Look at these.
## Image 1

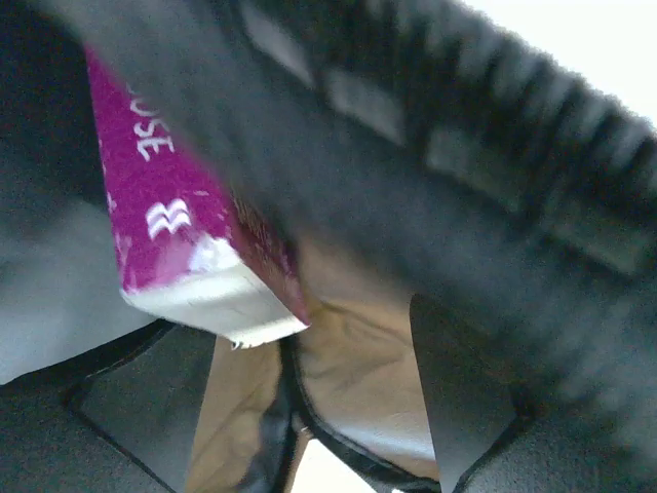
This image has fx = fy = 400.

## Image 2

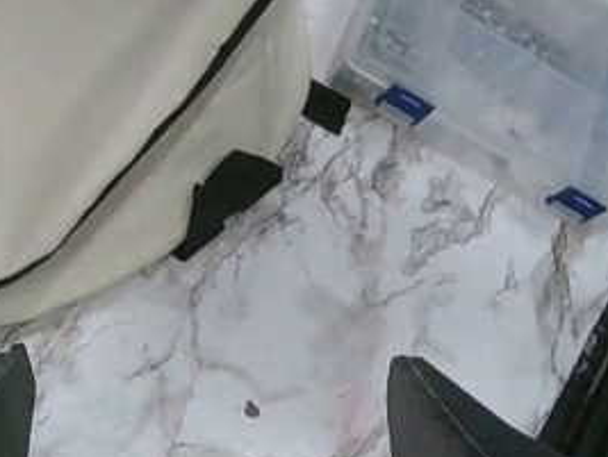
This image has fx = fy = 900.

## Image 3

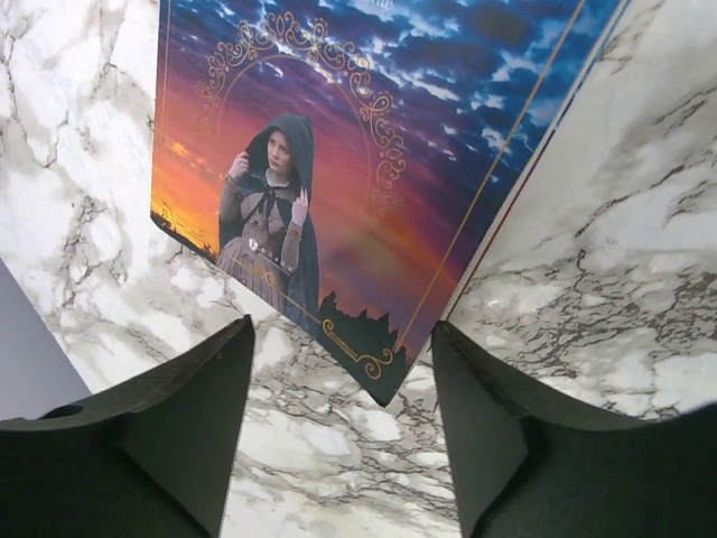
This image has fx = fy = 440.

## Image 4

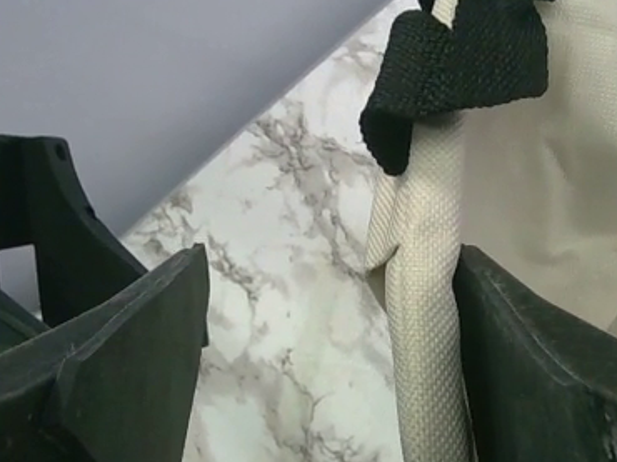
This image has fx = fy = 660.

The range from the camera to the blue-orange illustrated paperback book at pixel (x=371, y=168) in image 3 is 143 mm.
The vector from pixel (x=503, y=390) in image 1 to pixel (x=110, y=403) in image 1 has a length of 73 mm.
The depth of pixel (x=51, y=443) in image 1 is 61 mm.
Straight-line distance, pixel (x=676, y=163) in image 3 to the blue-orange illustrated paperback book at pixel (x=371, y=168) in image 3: 91 mm.
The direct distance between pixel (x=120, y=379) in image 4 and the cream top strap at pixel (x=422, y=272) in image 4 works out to 58 mm.
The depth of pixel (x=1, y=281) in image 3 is 393 mm.
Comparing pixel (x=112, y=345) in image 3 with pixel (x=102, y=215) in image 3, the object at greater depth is pixel (x=112, y=345) in image 3.
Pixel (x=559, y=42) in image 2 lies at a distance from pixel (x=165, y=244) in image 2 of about 278 mm.
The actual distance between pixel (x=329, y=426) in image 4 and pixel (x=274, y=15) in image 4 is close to 437 mm.
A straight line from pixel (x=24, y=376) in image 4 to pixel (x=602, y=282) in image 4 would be 159 mm long.
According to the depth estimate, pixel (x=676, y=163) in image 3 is 129 mm from the camera.
